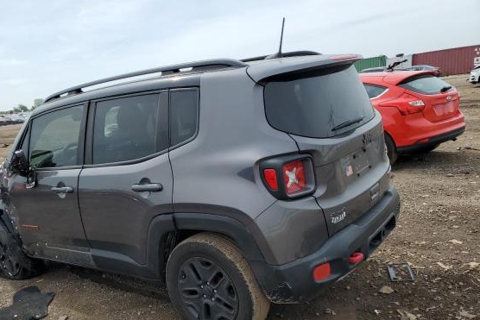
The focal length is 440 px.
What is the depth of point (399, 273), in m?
3.738
